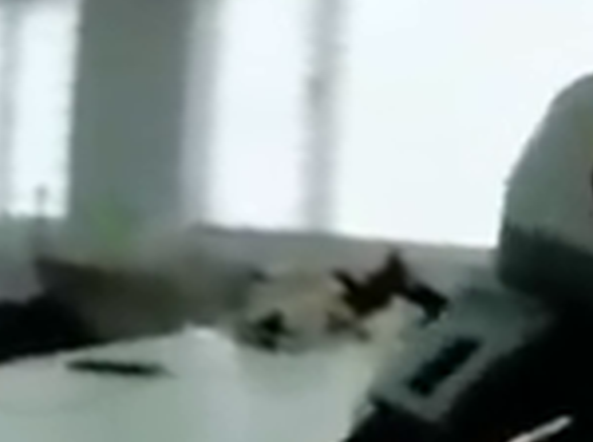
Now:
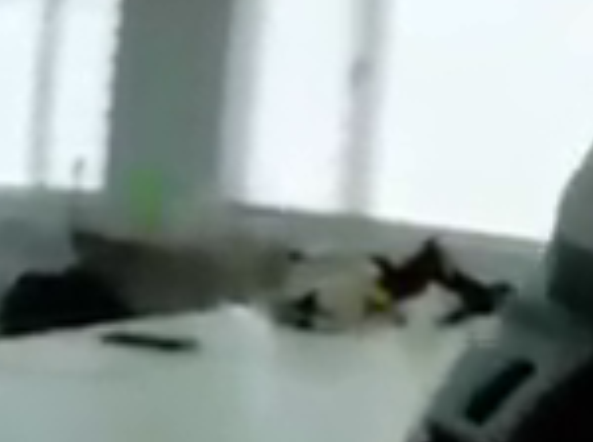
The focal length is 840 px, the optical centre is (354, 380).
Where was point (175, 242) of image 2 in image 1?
[139, 267]
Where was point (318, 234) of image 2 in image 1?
[279, 253]
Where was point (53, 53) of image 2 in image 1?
[12, 81]
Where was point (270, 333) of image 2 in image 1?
[235, 354]
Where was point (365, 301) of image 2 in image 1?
[329, 318]
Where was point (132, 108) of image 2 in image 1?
[92, 133]
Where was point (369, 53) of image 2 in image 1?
[326, 69]
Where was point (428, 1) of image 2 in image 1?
[385, 15]
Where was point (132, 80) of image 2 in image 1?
[91, 106]
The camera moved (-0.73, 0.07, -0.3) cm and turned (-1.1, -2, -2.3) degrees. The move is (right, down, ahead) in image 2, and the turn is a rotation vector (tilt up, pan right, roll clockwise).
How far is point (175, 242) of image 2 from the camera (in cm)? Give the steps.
Same point in image 1: (139, 267)
Lens distortion: too large to triangulate
Estimated depth ≈ 305.5 cm
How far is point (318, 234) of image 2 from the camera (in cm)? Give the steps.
Same point in image 1: (279, 253)
Lens distortion: small
With the camera's turn undone = (279, 253) rotated by (1.1, 2, 2.3) degrees = (314, 234)
Disparity in x = 314 - 318 = -4 px, too small to triangulate
Estimated depth ≈ 290.9 cm
